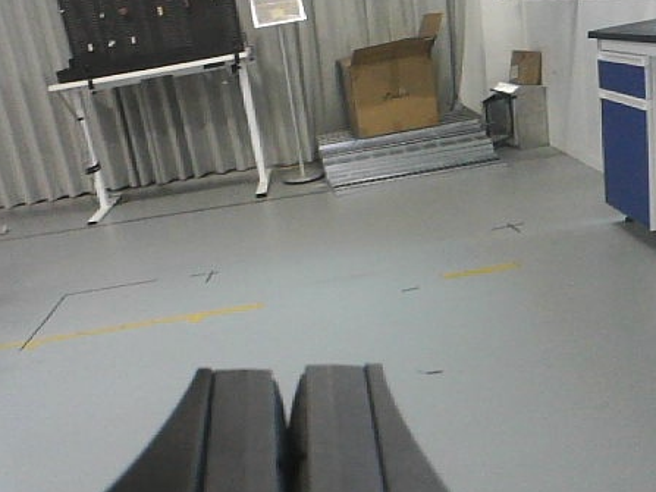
Q1. Depth of the spot at pixel <605, 441> from the viewer in metres?
A1. 1.69

Q2. Depth of the spot at pixel <374, 386> from the viewer in metres?
A2. 0.11

Q3. Depth of the spot at pixel <253, 209> from the viewer in metres?
A3. 4.04

Q4. Depth of the spot at pixel <442, 225> from the viewer in metres?
A4. 3.28

Q5. Depth of the spot at pixel <138, 406> from the viewer in metres?
A5. 2.11

